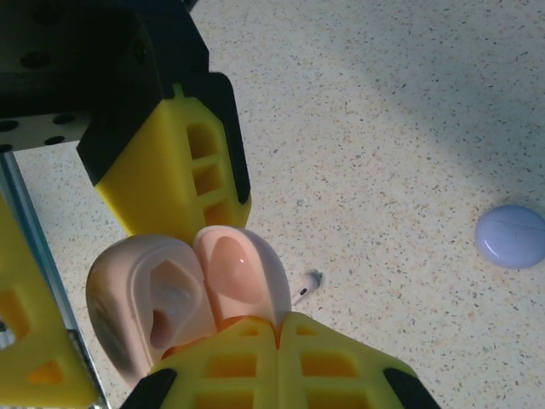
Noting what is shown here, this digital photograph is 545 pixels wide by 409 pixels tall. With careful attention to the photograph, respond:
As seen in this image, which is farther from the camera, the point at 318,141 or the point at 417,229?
the point at 318,141

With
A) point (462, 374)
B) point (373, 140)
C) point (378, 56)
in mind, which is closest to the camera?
point (462, 374)

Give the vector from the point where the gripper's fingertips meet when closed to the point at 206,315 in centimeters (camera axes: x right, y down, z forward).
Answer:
(-1.8, -0.7, -0.8)

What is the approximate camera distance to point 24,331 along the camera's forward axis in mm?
63

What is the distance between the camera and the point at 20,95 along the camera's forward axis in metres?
0.091

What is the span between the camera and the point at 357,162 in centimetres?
32.1

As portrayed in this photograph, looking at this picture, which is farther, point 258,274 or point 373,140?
point 373,140

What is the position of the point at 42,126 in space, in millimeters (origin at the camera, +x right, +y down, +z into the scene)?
(-74, -26, 105)

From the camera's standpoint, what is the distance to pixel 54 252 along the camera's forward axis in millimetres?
414

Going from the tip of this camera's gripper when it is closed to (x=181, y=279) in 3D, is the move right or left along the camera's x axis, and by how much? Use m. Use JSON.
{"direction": "left", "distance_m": 0.024}

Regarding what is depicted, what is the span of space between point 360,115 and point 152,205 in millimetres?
278

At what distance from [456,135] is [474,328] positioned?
164mm

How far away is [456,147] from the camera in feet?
0.970

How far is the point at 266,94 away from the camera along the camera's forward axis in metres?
0.375

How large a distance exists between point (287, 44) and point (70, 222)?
1.131ft

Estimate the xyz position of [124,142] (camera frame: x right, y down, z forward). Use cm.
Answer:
(-4.6, -2.0, 10.1)

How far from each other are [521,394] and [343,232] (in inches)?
6.87

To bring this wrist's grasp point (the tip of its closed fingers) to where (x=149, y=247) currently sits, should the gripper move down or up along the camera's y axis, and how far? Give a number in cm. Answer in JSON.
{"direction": "up", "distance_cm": 2.5}

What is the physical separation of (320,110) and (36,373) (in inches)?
12.93

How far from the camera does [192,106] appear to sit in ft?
0.312

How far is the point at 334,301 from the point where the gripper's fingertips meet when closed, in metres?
0.214

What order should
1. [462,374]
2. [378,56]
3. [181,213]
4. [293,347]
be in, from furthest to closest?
[378,56], [462,374], [181,213], [293,347]

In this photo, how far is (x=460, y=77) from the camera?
31.1cm

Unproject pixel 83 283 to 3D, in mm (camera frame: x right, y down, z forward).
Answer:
(-224, 88, 388)

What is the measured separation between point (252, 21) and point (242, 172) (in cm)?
37.2

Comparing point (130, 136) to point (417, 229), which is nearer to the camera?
point (130, 136)

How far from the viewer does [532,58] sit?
0.294 meters
